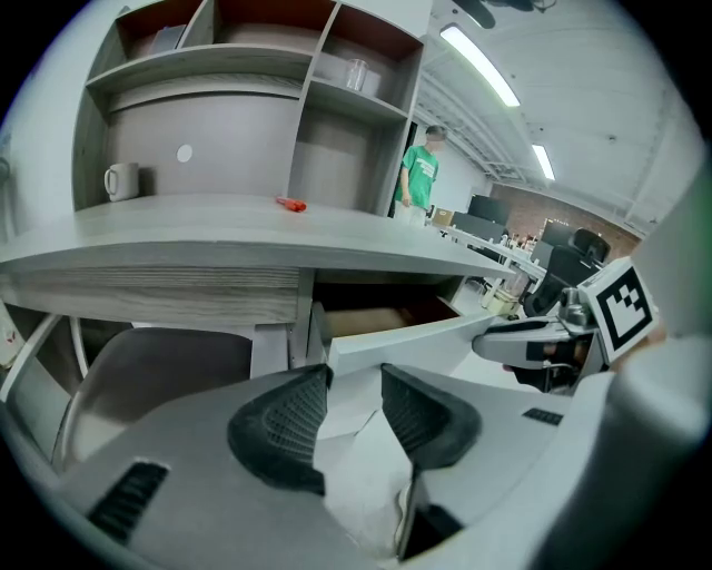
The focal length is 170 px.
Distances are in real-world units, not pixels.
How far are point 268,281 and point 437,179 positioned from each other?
14.473 ft

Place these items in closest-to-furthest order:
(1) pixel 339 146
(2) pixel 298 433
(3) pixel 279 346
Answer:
(2) pixel 298 433 < (3) pixel 279 346 < (1) pixel 339 146

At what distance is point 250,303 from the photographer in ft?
0.379

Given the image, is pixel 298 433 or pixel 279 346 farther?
pixel 279 346

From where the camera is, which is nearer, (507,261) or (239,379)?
(239,379)

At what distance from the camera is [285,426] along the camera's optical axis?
6.2cm

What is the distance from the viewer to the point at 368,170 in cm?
45.3

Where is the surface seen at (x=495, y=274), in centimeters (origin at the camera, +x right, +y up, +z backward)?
(16.3, 1.1, -16.1)

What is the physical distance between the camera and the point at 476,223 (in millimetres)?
1870

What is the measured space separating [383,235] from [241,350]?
1.284 ft

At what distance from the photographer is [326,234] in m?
0.096

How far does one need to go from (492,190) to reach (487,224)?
146.59 inches

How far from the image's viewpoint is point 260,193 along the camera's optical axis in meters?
0.385

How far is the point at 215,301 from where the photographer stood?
10.2cm

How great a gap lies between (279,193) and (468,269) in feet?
1.552

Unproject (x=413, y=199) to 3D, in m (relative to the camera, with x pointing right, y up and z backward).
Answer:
(0.618, 0.904, -1.633)

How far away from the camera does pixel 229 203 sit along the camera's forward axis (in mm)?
161

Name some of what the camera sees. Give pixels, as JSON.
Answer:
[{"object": "white mug", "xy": [118, 179]}]
